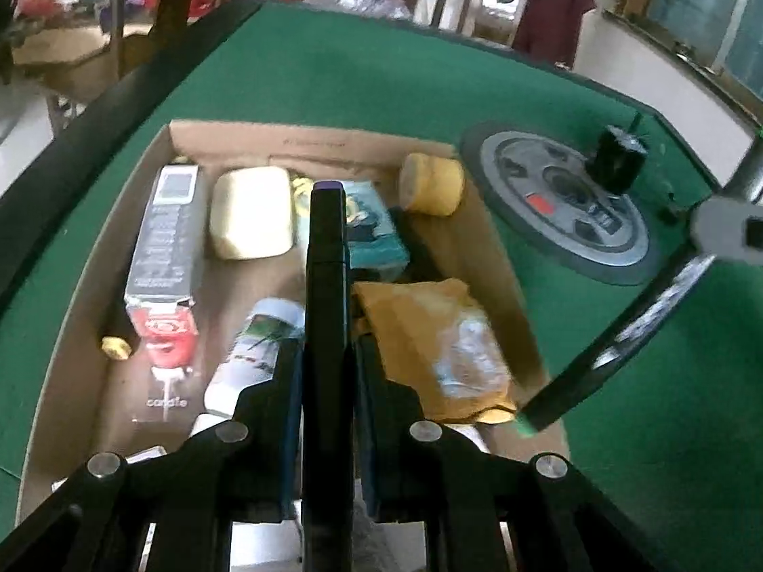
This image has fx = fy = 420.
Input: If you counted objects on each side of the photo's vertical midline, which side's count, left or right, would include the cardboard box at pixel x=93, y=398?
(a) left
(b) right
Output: a
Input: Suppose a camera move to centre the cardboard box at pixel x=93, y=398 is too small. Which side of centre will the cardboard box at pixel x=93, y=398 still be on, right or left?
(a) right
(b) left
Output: b
